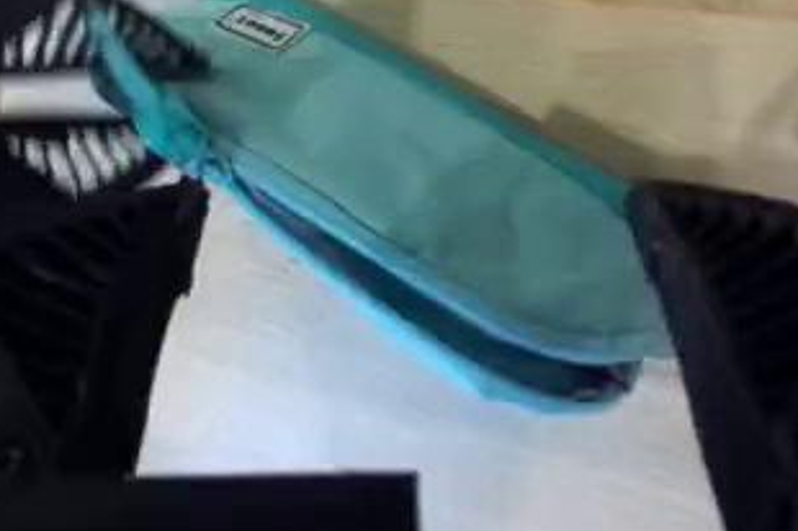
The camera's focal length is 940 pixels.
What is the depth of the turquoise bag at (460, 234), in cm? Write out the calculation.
Real size ≈ 20.9 cm
Edges: (92, 17), (664, 354)
Apparent size = √((664 − 92)² + (354 − 17)²) = 664 px
Depth = focal length × real size ÷ apparent size = 940 × 20.9 ÷ 664 = 29.6 cm
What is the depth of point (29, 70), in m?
0.302
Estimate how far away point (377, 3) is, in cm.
39.5
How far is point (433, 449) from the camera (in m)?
0.393
